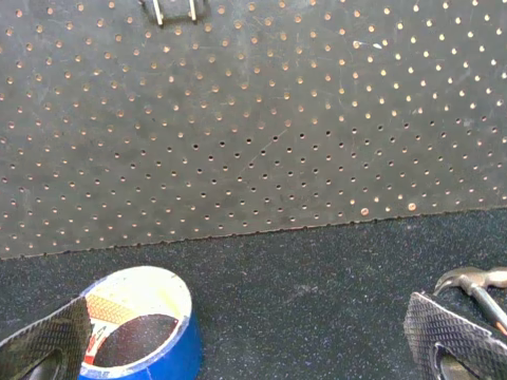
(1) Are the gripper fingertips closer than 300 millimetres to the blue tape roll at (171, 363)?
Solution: Yes
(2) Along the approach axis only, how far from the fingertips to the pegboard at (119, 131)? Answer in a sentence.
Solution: The pegboard at (119, 131) is 238 millimetres ahead.
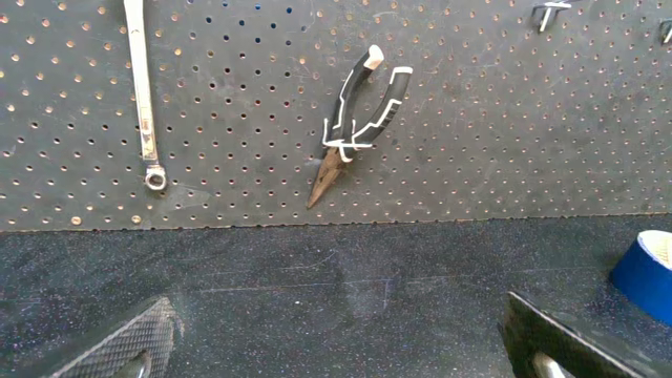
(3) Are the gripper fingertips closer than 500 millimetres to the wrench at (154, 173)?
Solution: Yes
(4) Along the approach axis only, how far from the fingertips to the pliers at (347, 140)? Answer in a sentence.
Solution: The pliers at (347, 140) is 235 millimetres ahead.
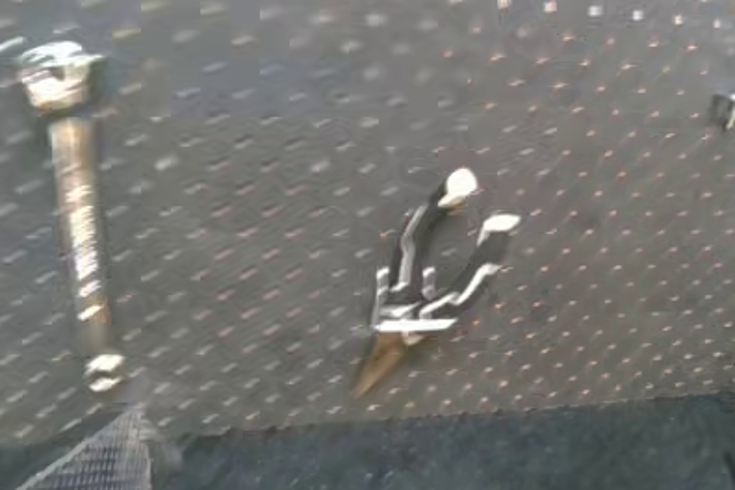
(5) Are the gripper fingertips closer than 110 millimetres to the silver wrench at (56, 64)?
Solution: No
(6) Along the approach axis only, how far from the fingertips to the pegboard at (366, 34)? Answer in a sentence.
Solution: The pegboard at (366, 34) is 235 millimetres ahead.
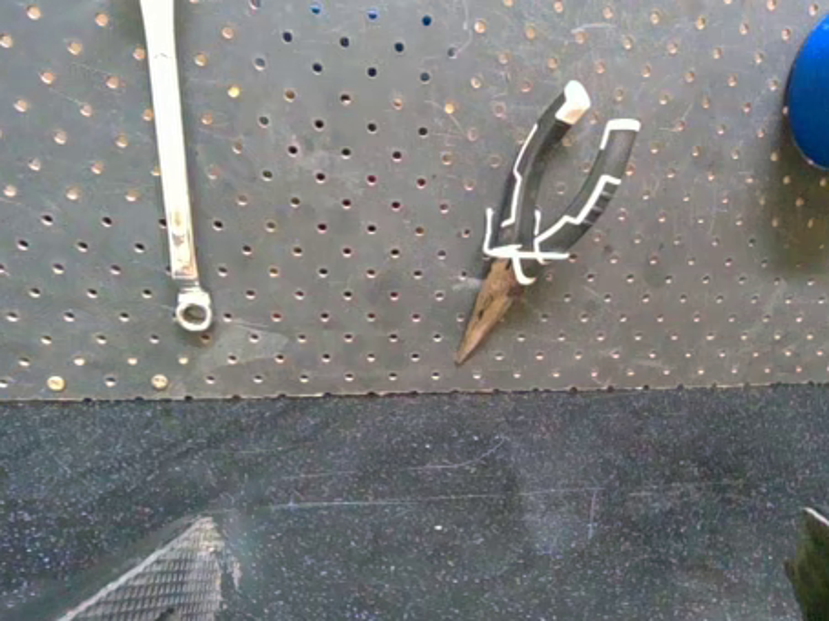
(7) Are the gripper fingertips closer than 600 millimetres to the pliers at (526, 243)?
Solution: Yes
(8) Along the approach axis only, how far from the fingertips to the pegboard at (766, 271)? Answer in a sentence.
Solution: The pegboard at (766, 271) is 296 millimetres ahead.
